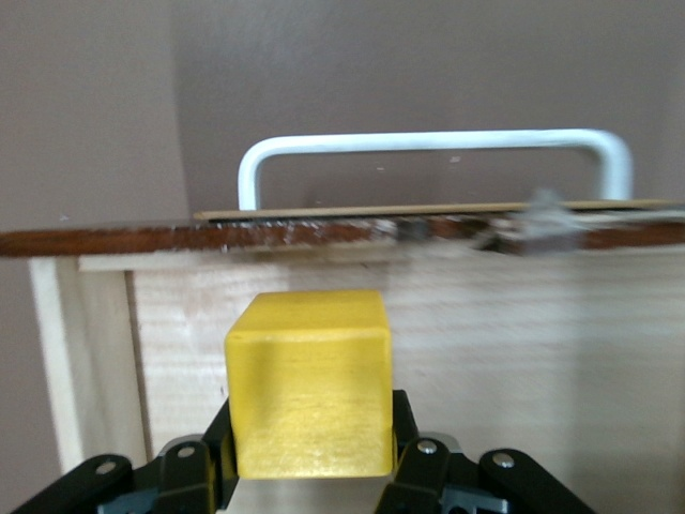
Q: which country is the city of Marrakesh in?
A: Morocco
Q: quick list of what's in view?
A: yellow block, black gripper, white handle, wooden structure, grey wall
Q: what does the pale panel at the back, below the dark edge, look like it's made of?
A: It looks like light-coloured wood.
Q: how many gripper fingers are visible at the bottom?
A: There are two gripper fingers visible.
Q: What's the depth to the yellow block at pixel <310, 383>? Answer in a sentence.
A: The yellow block at pixel <310, 383> sits about 11.8 cm away.
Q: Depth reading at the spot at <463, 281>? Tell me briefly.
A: Roughly 21.1 cm.
